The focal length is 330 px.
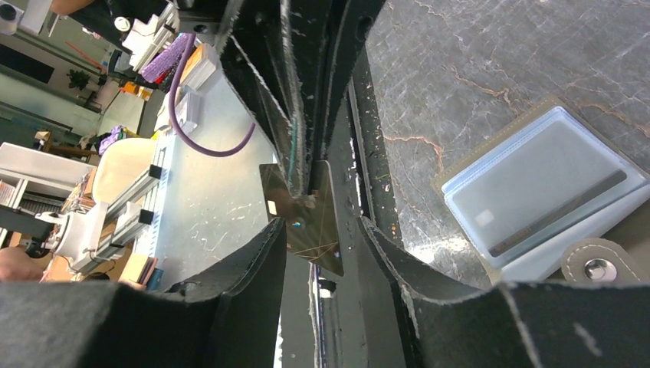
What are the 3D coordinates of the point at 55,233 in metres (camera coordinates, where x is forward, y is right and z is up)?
(0.822, -0.672, -0.121)

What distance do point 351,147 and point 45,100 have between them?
222.75 inches

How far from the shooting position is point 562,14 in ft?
0.80

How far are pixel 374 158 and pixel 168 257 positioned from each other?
16.62 inches

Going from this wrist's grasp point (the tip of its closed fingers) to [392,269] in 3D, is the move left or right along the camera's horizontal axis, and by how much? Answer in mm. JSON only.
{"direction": "right", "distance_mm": 19}

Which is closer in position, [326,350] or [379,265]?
[379,265]

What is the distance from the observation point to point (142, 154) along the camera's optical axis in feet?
4.23

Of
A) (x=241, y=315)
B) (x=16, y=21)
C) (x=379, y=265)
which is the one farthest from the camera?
(x=16, y=21)

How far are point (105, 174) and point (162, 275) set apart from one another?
90.9 centimetres

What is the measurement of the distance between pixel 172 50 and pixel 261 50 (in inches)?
31.01

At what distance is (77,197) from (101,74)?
9.402 ft

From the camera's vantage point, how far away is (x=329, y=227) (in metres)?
0.17

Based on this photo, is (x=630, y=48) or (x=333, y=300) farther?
(x=333, y=300)

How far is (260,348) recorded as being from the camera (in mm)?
86

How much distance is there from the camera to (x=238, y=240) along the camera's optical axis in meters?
0.44

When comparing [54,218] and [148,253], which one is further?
[54,218]

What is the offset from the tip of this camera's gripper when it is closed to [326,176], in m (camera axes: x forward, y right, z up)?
(0.010, 0.003, 0.021)

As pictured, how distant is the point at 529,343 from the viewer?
0.03 m

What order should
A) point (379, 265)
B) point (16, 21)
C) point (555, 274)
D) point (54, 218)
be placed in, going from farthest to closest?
1. point (54, 218)
2. point (16, 21)
3. point (555, 274)
4. point (379, 265)

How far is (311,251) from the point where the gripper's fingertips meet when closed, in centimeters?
2.5

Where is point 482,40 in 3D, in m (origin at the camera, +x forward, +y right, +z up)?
(0.285, 0.138, 0.126)

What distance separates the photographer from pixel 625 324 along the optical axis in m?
0.03

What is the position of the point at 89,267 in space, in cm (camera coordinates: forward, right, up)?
(81.8, -58.4, -20.4)

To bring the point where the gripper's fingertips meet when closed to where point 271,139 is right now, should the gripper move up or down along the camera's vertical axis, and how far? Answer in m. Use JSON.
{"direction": "up", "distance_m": 0.040}

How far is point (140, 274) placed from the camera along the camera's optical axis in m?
0.52

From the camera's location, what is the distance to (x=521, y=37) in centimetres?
26.1

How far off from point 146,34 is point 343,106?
1147 mm
